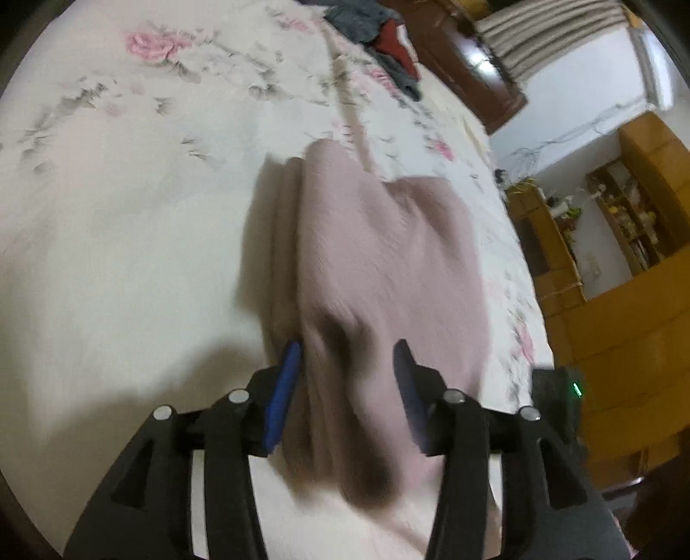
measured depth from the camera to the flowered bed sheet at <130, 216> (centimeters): 10
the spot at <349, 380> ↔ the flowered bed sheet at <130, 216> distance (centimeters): 15
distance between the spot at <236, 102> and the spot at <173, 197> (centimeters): 14
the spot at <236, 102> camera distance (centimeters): 19
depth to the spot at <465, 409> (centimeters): 7
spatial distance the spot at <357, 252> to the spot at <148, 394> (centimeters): 14
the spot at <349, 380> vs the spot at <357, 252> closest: spot at <349, 380>
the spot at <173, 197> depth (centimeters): 13
